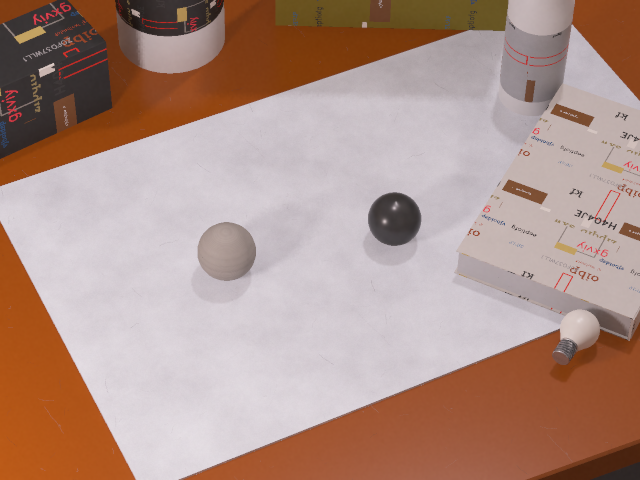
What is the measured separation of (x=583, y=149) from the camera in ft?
4.732

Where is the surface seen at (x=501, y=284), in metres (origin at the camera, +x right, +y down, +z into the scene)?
(0.132, 0.032, 1.375)

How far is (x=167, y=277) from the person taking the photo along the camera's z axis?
54.42 inches

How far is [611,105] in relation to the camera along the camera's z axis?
1475mm

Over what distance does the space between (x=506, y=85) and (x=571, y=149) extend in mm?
86

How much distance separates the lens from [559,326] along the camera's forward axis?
4.448ft

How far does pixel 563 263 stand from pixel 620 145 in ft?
0.436

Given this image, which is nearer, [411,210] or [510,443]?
[510,443]

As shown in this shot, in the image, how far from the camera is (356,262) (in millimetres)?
1394

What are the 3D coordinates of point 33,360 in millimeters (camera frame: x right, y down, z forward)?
(-202, 85, 1331)

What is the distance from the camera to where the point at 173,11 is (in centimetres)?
148.4

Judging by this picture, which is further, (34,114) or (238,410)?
(34,114)

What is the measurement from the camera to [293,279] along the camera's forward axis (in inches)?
54.43

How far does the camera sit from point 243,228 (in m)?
1.366

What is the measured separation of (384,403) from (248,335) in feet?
0.368

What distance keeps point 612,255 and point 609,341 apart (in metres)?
0.065

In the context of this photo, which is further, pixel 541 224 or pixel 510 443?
pixel 541 224
